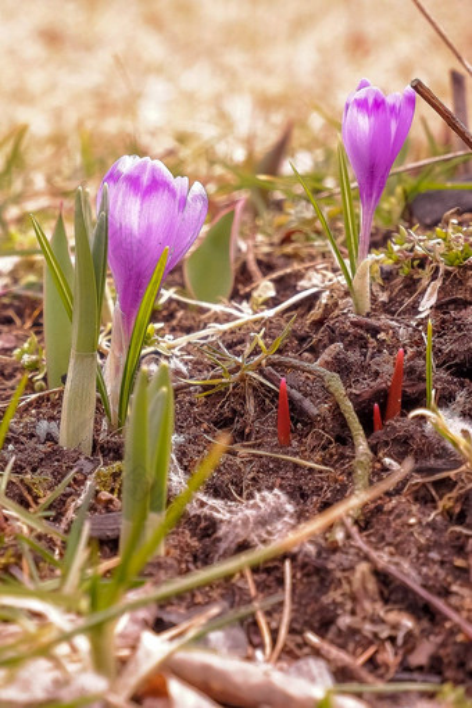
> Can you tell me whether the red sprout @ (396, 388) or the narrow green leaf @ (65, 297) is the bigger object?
The narrow green leaf.
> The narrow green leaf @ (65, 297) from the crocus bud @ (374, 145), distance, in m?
About 0.102 m.
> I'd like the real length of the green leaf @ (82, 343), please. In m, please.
About 0.075 m.
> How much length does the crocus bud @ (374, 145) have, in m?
About 0.052 m.
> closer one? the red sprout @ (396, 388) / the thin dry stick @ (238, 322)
The red sprout.
